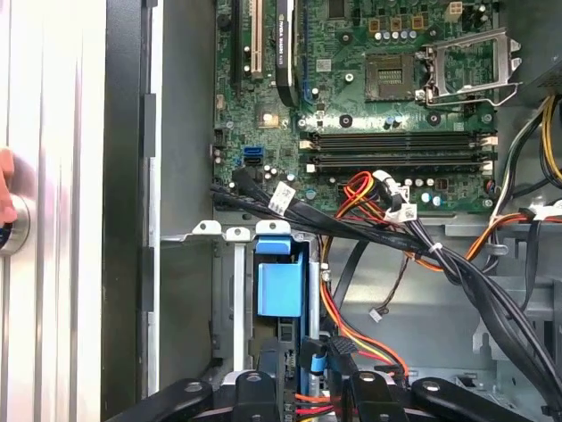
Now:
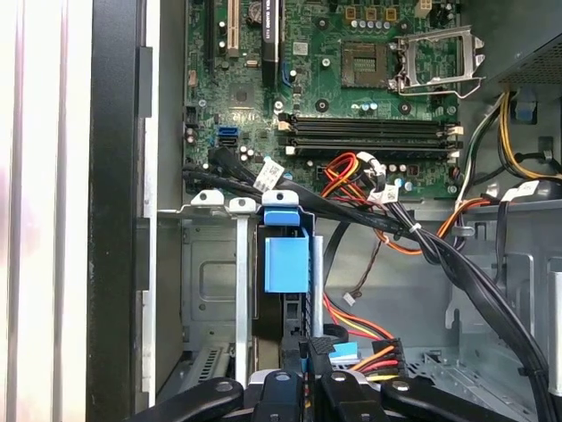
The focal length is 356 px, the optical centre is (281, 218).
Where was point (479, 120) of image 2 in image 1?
[520, 127]
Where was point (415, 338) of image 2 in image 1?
[448, 359]
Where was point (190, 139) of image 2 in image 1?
[218, 160]
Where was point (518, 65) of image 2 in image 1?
[557, 69]
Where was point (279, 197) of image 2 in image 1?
[272, 227]
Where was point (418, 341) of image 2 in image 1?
[452, 362]
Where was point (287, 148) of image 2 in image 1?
[308, 166]
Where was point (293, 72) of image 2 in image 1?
[314, 90]
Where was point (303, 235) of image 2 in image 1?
[297, 261]
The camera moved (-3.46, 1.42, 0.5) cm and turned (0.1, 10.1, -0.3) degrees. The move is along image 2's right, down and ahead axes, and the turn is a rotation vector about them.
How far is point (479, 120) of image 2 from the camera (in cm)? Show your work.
Match in image 1: (520, 127)
Lens distortion: small
Corrected for the turn = (520, 127) rotated by (-0.1, -10.1, 0.3) degrees = (438, 137)
Shift in x = 438 - 479 = -41 px
Pixels from centre = 438 - 281 = 157 px
Depth = (focal length * move right - pixels from centre * move ahead) / shift = (356 * (-3.46) - 157 * 0.5) / (-41) = (-1231.76 - 78.5) / (-41) = -1310.26 / (-41) = 32.0 cm
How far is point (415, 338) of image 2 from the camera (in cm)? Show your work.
Match in image 1: (448, 359)
Lens distortion: small
Corrected for the turn = (448, 359) rotated by (-0.1, -10.1, 0.3) degrees = (376, 352)
Shift in x = 376 - 415 = -39 px
Pixels from centre = 376 - 281 = 95 px
Depth = (focal length * move right - pixels from centre * move ahead) / shift = (356 * (-3.46) - 95 * 0.5) / (-39) = (-1231.76 - 47.5) / (-39) = -1279.26 / (-39) = 32.8 cm
